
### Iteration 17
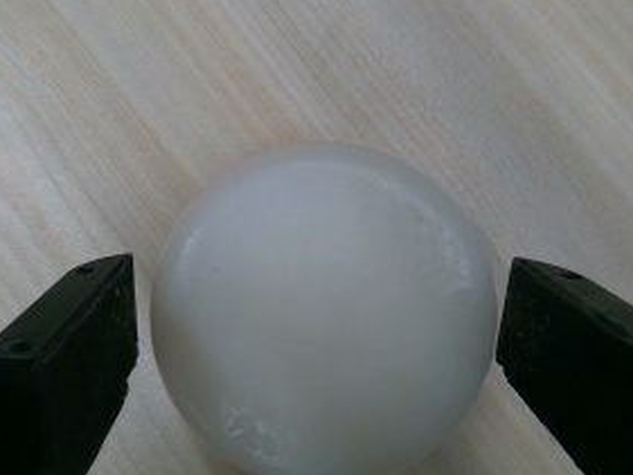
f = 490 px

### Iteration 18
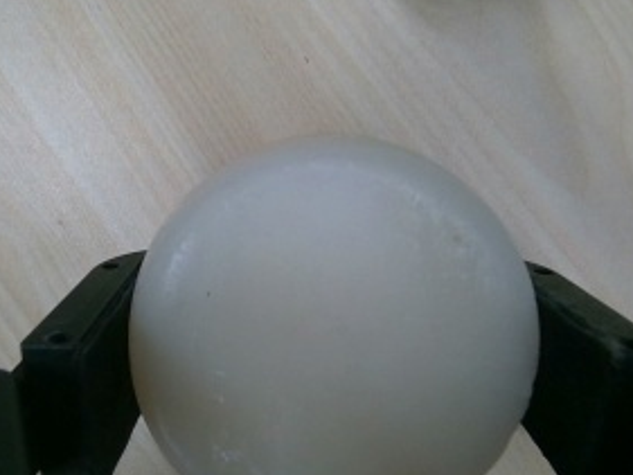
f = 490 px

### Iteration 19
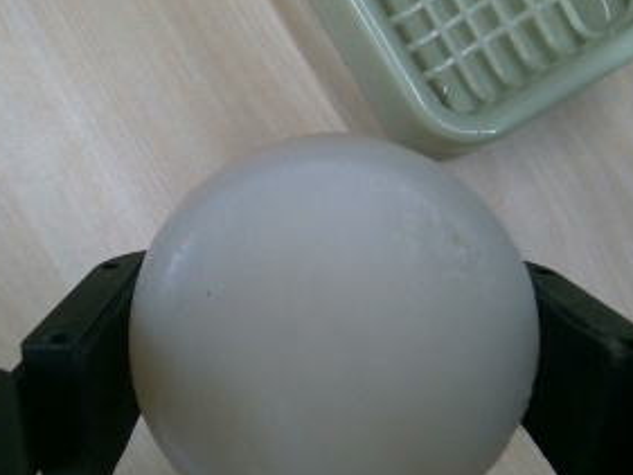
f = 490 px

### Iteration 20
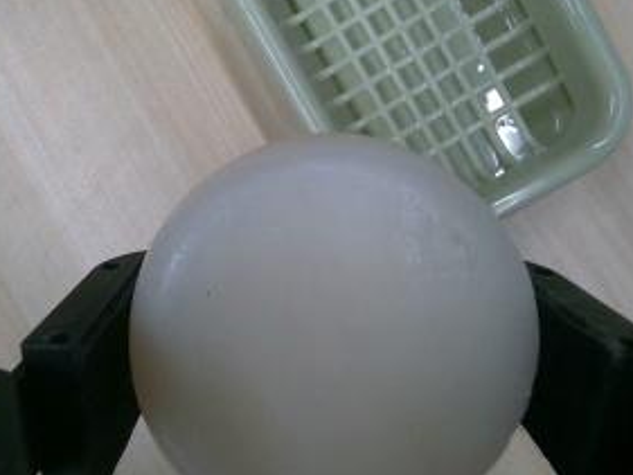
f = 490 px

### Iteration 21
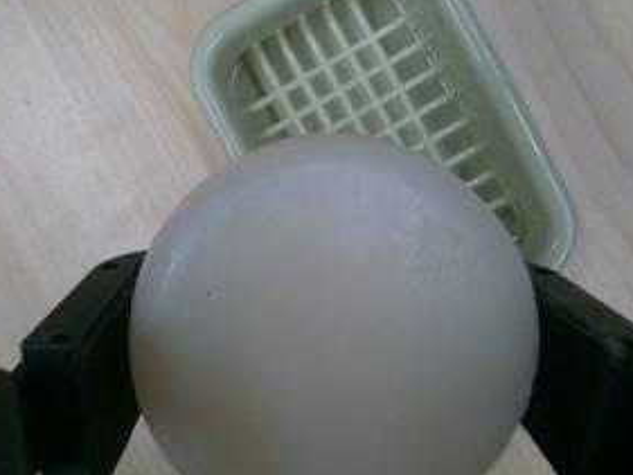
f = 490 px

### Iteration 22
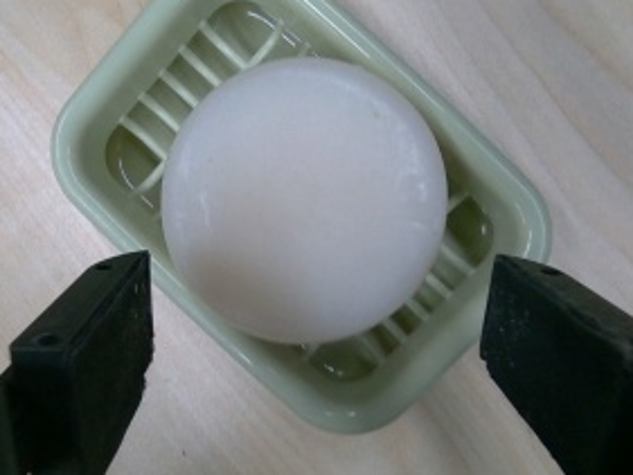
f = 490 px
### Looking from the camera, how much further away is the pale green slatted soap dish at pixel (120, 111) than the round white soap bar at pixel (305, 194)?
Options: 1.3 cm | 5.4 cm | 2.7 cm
2.7 cm

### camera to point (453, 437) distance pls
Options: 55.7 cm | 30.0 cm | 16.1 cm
16.1 cm

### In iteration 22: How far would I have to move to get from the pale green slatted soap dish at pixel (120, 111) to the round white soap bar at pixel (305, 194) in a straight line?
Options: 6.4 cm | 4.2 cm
6.4 cm

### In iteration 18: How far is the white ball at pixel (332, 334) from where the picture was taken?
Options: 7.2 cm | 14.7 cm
7.2 cm

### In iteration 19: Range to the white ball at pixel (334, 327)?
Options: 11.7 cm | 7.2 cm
7.2 cm

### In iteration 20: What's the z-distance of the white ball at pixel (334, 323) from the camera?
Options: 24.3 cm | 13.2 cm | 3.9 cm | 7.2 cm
7.2 cm

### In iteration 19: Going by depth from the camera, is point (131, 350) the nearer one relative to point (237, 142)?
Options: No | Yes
Yes

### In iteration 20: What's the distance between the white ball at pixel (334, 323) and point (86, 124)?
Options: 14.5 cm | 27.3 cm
14.5 cm

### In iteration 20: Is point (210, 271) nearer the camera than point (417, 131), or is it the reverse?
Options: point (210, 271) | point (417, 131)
point (210, 271)

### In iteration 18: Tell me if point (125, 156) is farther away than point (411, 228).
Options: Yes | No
Yes

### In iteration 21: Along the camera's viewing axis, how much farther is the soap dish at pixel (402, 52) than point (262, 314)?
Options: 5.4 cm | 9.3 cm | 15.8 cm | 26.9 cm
9.3 cm

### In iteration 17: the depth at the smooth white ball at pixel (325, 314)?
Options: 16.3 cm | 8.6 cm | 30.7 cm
8.6 cm

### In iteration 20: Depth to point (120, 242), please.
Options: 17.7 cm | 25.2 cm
17.7 cm

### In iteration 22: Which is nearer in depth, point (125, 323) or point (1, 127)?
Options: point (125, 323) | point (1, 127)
point (125, 323)

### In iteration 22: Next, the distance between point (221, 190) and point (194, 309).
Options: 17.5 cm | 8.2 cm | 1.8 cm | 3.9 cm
3.9 cm

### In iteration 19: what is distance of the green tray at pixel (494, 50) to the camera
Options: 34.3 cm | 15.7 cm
15.7 cm

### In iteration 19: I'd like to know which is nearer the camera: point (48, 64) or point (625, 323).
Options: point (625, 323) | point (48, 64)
point (625, 323)

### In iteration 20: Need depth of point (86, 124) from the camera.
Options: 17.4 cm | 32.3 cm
17.4 cm

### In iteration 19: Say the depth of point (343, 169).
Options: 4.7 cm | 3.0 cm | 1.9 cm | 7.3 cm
7.3 cm

